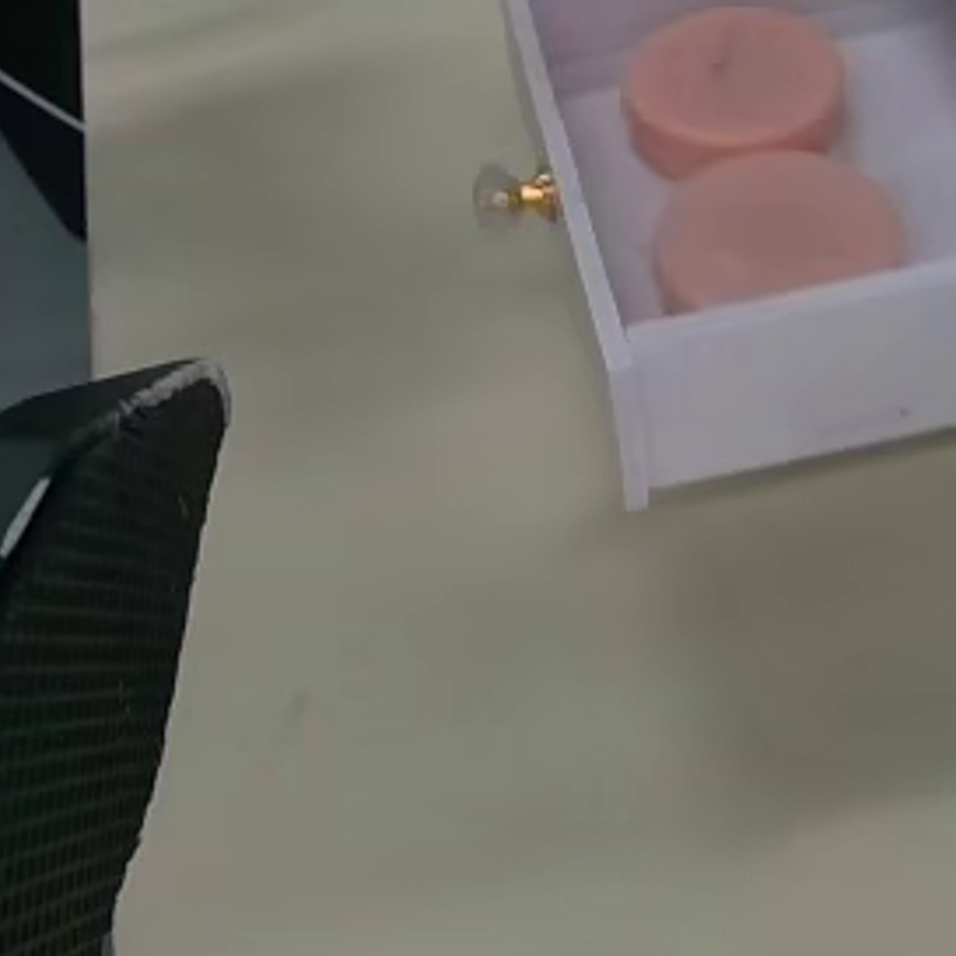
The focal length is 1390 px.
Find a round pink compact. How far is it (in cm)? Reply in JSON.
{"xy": [740, 78], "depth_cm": 33.8}
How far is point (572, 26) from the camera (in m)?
0.364
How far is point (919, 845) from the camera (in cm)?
29.2
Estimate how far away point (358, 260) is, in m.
0.426
